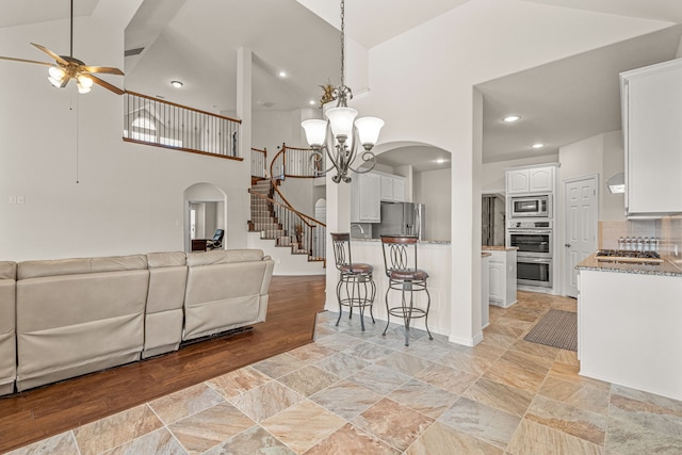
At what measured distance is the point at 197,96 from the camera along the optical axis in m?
10.2

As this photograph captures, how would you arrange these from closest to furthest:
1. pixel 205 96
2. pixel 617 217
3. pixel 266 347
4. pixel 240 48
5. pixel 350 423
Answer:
pixel 350 423 → pixel 266 347 → pixel 617 217 → pixel 240 48 → pixel 205 96

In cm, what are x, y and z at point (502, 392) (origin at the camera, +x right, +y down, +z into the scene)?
(116, 119, 232)

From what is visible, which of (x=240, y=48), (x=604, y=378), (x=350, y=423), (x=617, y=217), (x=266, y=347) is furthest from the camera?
(x=240, y=48)

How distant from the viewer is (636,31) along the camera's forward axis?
7.81 ft

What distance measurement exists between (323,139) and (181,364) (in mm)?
2266

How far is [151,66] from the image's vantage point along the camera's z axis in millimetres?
8336

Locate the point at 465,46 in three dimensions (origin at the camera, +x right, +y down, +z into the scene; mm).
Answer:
(1253, -1829, 3258)

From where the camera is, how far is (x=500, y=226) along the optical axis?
775 centimetres

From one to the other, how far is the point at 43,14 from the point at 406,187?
677cm

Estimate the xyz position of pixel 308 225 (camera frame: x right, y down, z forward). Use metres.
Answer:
(-0.82, -0.05, 8.10)

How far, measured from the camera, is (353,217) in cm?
574

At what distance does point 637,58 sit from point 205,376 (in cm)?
437

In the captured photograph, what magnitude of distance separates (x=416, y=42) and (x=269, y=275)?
3.13 meters

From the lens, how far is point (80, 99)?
220 inches

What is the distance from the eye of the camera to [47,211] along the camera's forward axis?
5.24m

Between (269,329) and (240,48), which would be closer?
(269,329)

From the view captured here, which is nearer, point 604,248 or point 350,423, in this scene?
point 350,423

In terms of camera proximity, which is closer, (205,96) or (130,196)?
(130,196)

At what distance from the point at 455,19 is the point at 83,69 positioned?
13.0ft

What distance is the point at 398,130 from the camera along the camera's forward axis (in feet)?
12.6

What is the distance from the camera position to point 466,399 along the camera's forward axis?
7.28 ft

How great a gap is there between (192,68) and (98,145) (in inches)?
152
